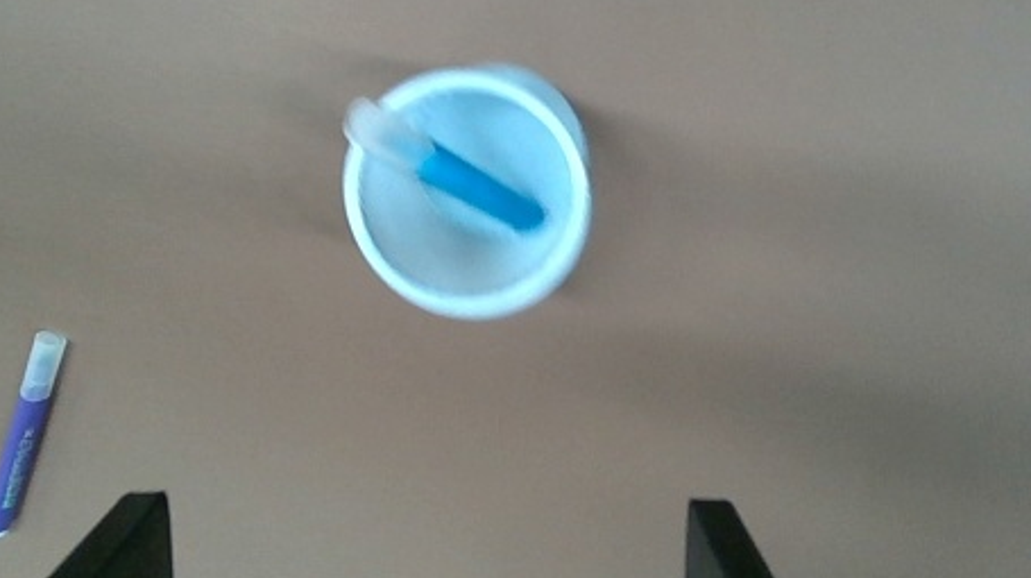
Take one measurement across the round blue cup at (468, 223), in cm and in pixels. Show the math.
True size: about 9.3 cm
Edges: (460, 68), (473, 317)
Size in pixels = sqrt((473 - 460)^2 + (317 - 68)^2) = 249 px
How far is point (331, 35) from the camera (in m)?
0.407
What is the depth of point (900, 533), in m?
0.424
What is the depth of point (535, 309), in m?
0.424
